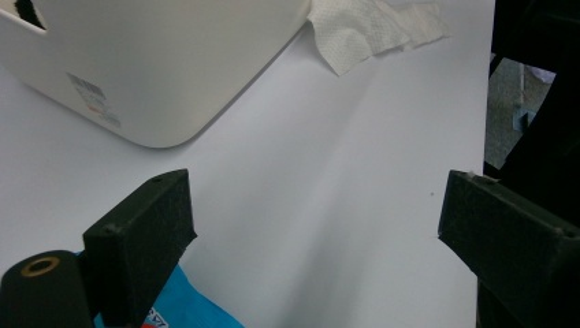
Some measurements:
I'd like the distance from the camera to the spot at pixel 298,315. 167 mm
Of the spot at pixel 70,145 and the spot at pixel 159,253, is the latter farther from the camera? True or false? False
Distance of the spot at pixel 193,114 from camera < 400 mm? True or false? True
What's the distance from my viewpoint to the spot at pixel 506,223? 70 mm
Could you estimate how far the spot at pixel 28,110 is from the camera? 221 mm
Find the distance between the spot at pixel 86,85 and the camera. 164 mm
